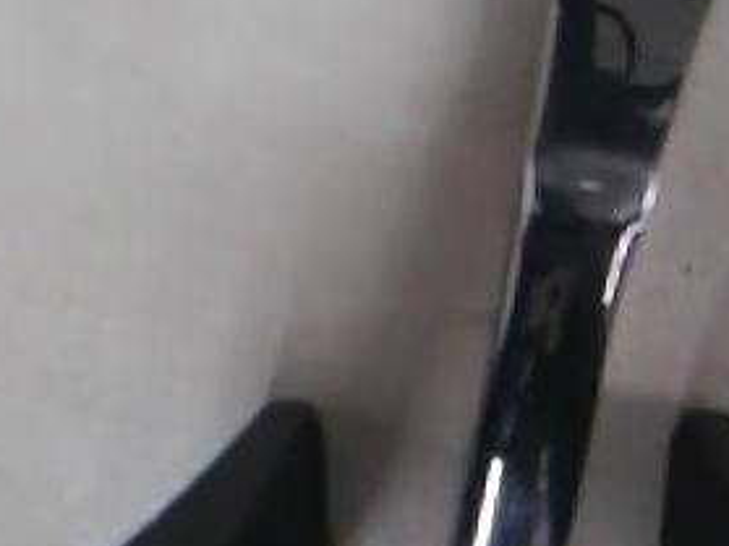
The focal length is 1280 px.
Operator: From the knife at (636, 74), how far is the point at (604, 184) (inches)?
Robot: 0.4
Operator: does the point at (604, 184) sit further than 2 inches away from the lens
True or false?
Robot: true
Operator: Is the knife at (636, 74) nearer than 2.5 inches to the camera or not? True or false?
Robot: false
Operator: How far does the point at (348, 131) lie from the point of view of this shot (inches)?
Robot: 4.4
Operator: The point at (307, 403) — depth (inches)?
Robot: 4.7
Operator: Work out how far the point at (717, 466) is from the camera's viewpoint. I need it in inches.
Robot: 4.1
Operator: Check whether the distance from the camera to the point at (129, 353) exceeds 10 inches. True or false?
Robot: false
